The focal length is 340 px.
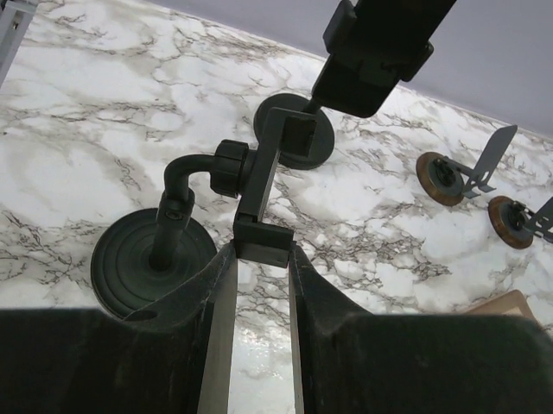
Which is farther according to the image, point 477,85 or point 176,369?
point 477,85

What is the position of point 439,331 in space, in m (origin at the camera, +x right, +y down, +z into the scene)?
(0.016, 0.012, 0.032)

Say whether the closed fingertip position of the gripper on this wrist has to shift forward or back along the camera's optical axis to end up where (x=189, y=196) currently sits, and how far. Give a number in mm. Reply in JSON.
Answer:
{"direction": "forward", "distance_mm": 43}

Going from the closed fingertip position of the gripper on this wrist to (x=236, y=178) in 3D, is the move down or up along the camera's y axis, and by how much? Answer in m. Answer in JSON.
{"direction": "up", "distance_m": 0.032}

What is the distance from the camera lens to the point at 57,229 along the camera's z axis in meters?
0.30

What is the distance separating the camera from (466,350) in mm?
31

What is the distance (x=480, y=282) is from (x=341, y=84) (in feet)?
1.18

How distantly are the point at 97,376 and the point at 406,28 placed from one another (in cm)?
30.7

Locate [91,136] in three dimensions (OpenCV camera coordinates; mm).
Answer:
(-192, -76, 343)

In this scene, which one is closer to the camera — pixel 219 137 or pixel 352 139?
pixel 219 137

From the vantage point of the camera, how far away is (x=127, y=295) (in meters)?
0.28

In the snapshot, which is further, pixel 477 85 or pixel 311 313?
pixel 477 85

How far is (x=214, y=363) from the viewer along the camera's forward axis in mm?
86

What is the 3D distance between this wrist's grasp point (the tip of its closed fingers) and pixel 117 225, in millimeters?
205

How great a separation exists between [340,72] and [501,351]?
0.966 ft

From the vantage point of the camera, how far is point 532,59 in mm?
560

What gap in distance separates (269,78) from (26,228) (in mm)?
344

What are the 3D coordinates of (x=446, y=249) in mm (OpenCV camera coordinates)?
(237, 55, 476)

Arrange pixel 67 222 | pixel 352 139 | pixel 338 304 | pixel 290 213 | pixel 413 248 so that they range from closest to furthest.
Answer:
1. pixel 338 304
2. pixel 67 222
3. pixel 290 213
4. pixel 413 248
5. pixel 352 139

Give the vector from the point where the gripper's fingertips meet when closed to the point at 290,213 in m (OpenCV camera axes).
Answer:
(0.020, -0.016, 0.250)

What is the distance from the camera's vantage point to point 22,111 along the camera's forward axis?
1.074 feet

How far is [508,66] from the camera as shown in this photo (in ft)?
1.89

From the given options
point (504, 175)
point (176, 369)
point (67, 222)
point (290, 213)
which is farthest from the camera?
point (504, 175)

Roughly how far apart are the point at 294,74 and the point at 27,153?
1.155 feet

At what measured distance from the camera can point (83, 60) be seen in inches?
14.75

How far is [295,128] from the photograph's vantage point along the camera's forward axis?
6.43 inches

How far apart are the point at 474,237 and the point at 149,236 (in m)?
0.46
